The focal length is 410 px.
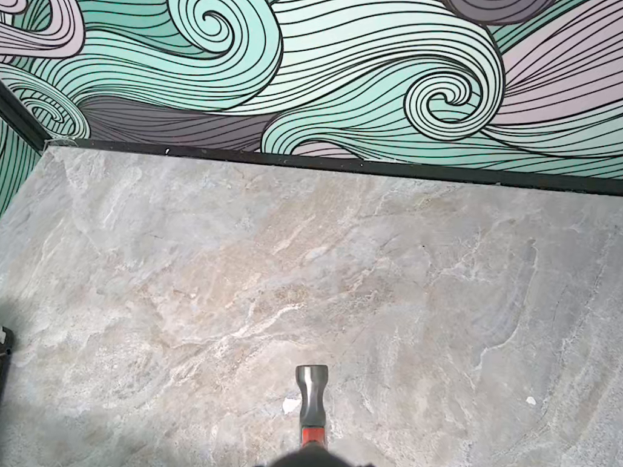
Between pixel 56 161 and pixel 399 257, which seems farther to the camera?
pixel 56 161

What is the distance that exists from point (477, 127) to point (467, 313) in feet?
0.739

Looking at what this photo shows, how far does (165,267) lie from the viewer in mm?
564

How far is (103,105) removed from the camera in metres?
0.675

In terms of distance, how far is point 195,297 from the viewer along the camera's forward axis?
20.92 inches

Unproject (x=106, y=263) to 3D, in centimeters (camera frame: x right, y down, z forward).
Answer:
(-29.6, 4.2, 58.3)

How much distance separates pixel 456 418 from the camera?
411mm

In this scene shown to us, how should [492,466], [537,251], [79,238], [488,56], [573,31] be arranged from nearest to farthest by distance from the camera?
[492,466] → [573,31] → [488,56] → [537,251] → [79,238]

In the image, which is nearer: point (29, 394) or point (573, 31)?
point (573, 31)

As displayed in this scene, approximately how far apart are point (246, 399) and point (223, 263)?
0.176m

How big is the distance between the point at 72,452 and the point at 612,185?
28.65 inches

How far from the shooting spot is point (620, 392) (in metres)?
0.402

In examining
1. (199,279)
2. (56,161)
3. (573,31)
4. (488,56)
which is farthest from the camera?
(56,161)

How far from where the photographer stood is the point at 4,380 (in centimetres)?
51.0

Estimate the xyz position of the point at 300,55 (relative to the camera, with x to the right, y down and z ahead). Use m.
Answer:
(-0.014, -0.204, 0.518)

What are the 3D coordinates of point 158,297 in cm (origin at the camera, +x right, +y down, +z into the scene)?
(-20.5, 8.1, 54.0)

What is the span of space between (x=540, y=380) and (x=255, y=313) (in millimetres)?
323

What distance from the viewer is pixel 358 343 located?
466 mm

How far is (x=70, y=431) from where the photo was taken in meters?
0.463

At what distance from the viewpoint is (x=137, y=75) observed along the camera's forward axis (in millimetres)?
606

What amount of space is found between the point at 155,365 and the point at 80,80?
1.431 ft

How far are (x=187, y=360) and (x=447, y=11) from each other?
463 mm

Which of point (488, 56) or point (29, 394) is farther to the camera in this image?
point (29, 394)
